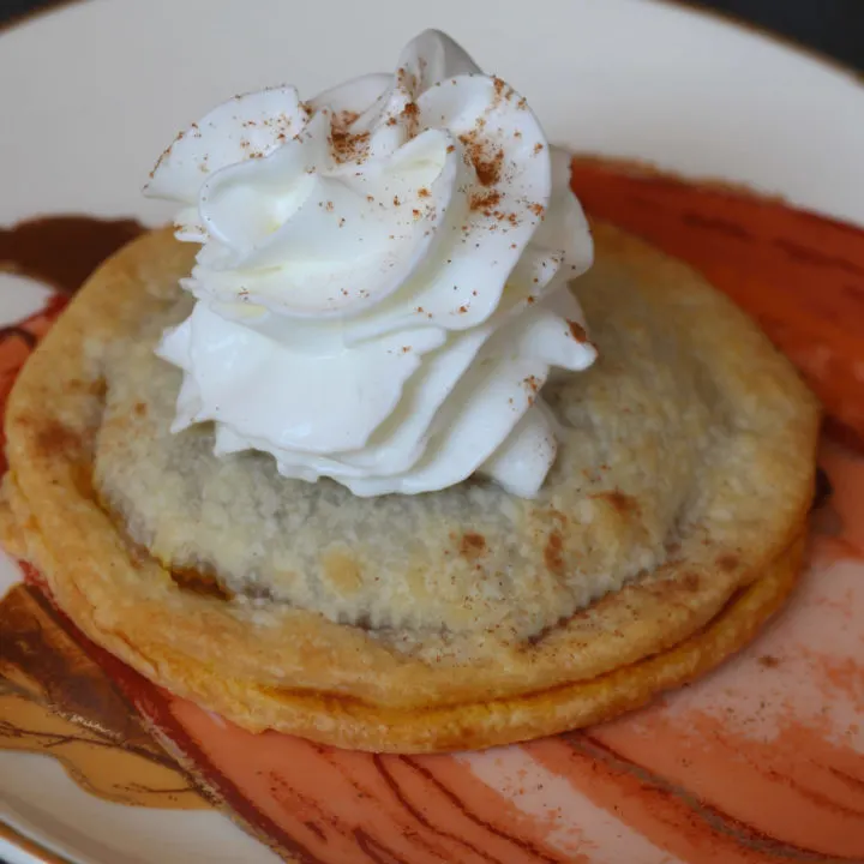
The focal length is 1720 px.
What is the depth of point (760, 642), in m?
0.218
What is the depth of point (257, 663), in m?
0.198
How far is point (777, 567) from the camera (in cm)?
21.8
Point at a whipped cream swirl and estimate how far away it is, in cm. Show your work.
Location: (379, 276)
Edges: (322, 96), (444, 485)
Span in the image = √((444 - 322)² + (485 - 96)²) = 408 px
True span ≈ 4.8 cm
Depth = focal length × true span / span in the image = 1720 × 4.8 / 408 = 20.2 cm
